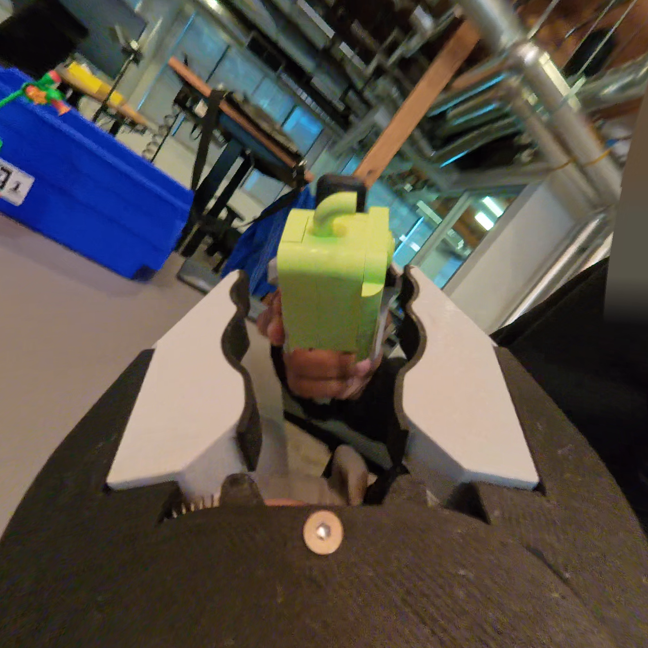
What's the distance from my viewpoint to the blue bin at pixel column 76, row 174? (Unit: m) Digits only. 0.306
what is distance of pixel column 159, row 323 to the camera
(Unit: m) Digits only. 0.334
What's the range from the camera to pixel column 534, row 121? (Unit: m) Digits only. 2.307
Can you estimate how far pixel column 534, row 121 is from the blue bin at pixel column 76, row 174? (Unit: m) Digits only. 2.996
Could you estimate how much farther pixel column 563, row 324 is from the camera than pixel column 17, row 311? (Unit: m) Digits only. 0.044
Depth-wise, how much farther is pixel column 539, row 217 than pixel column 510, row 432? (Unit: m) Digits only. 2.801
